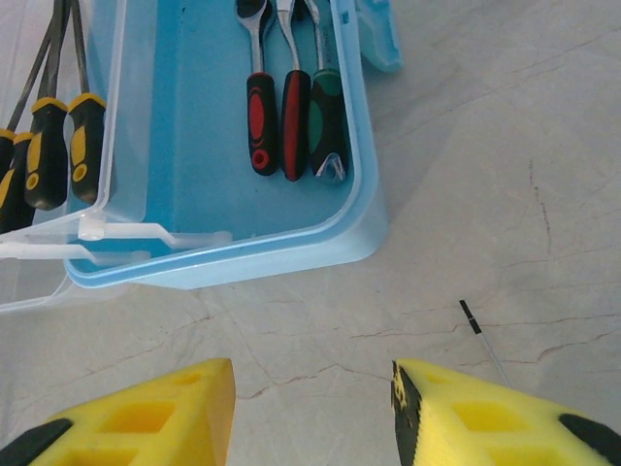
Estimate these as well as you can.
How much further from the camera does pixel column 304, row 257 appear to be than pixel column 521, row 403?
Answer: 104 millimeters
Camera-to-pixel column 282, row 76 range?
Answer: 245 millimeters
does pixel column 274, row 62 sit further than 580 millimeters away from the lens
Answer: No
